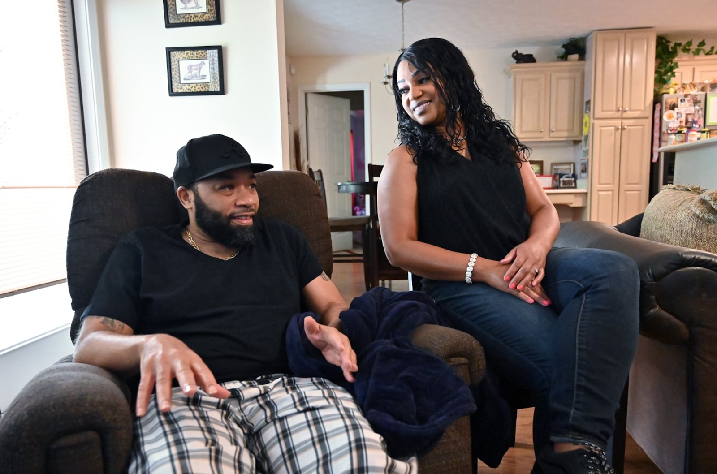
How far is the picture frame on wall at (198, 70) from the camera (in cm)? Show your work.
Edges: (166, 70), (223, 70)
Physical span: about 32.4 cm
Span in the image = 223 - 166 = 57 px
Focal length: about 470 px
Depth = focal length * physical span / span in the image = 470 * 32.4 / 57 = 267.2 cm
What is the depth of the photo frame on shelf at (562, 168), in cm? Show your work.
Edges: (550, 169), (574, 168)
Physical span: about 29.7 cm
Span in the image = sqrt((574 - 550)^2 + (169 - 168)^2) = 24 px
Depth = focal length * physical span / span in the image = 470 * 29.7 / 24 = 581.6 cm
